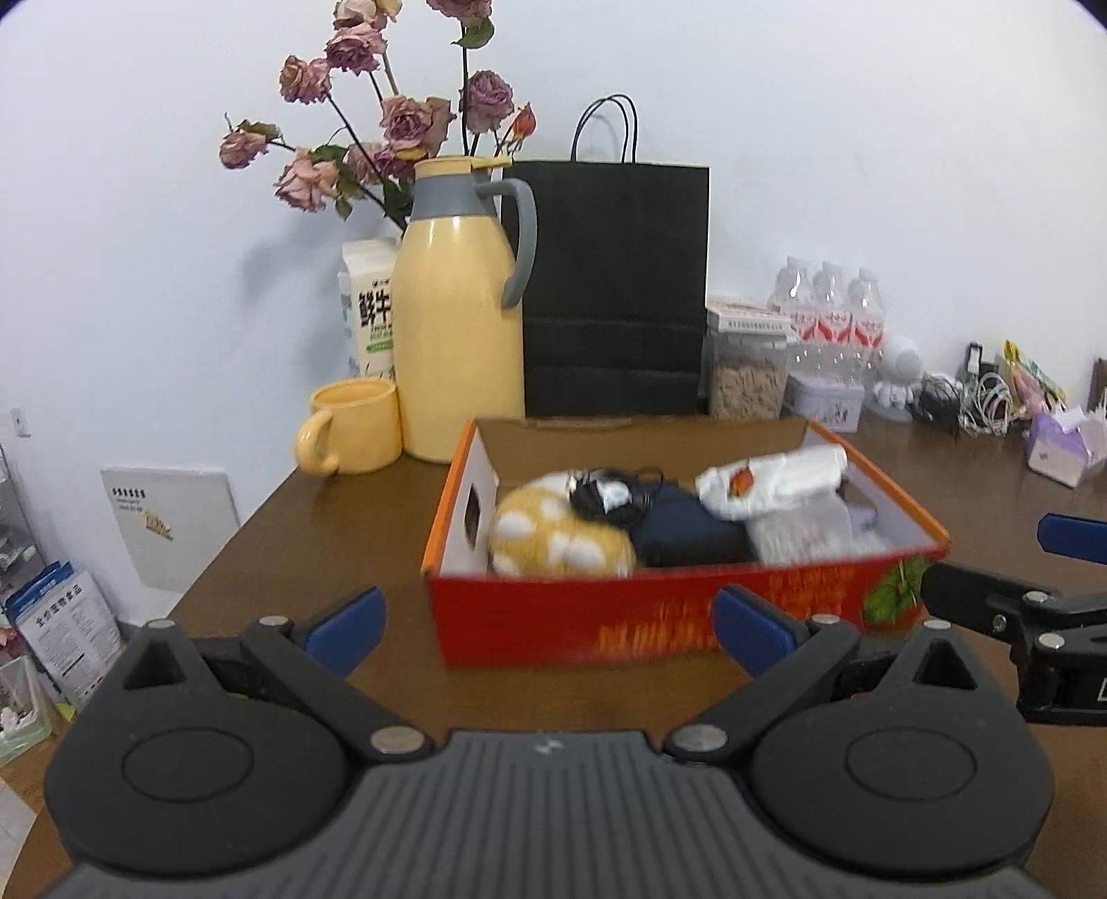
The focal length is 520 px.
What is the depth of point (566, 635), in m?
0.267
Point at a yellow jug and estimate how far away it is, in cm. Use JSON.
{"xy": [459, 282], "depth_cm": 46.6}
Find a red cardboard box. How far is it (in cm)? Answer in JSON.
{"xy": [490, 619], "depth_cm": 26.0}
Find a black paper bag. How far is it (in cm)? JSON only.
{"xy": [613, 301], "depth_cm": 60.9}
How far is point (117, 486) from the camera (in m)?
0.876
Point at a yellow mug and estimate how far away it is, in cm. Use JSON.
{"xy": [351, 432], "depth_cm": 49.6}
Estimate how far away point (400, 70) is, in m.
0.568
